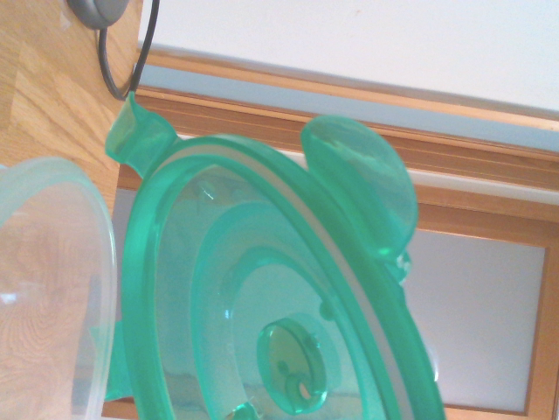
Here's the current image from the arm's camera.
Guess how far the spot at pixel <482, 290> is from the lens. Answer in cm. 215
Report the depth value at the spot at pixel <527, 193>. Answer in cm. 207
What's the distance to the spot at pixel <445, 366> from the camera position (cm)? 213
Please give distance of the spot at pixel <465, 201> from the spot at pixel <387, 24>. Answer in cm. 141
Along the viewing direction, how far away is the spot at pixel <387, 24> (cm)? 88
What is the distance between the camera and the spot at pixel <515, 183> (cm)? 197
